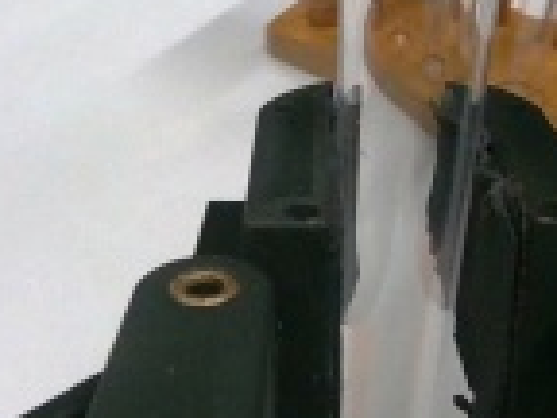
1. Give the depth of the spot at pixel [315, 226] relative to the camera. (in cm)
The spot at pixel [315, 226] has a depth from the camera of 8 centimetres.
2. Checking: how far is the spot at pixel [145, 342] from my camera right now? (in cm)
Looking through the camera, the spot at pixel [145, 342] is about 7 centimetres away.
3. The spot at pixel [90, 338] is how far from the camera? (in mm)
Seen from the camera, the spot at pixel [90, 338] lies at a depth of 253 millimetres.
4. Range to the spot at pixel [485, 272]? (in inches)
Seen from the camera, the spot at pixel [485, 272] lies at a depth of 3 inches.
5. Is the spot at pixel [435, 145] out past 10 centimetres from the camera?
No.
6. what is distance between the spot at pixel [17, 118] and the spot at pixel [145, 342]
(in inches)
From the spot at pixel [17, 118] to the spot at pixel [145, 342] it is 11 inches.
